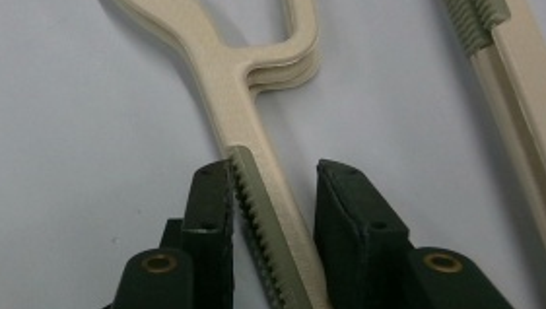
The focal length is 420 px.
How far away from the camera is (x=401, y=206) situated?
4.60 inches

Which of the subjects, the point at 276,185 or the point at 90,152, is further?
the point at 90,152

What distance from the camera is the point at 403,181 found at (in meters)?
0.120

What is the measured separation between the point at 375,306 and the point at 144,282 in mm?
39

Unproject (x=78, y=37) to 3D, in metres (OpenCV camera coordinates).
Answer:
(-0.064, -0.038, 0.135)

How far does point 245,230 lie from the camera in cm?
9.2

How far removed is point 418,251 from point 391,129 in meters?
0.061

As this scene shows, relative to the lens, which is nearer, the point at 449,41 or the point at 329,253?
the point at 329,253

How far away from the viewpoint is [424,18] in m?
0.143

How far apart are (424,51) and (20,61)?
5.06 inches

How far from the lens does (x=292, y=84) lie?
129 mm

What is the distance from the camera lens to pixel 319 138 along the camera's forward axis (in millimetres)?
124

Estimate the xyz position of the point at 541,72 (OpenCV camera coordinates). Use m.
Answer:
(0.059, -0.018, 0.099)

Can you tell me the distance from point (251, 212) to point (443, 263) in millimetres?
38

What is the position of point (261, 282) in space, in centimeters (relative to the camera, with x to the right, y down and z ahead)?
(-0.3, 2.8, 9.0)

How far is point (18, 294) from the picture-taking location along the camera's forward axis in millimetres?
102

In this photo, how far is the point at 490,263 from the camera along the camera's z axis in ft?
0.367

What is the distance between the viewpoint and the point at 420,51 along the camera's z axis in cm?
13.7

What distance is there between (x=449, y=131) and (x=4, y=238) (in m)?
0.128

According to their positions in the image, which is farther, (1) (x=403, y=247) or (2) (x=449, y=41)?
(2) (x=449, y=41)

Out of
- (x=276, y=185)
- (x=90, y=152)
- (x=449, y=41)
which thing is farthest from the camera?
(x=449, y=41)

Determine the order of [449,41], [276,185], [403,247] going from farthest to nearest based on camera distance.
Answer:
[449,41] → [276,185] → [403,247]
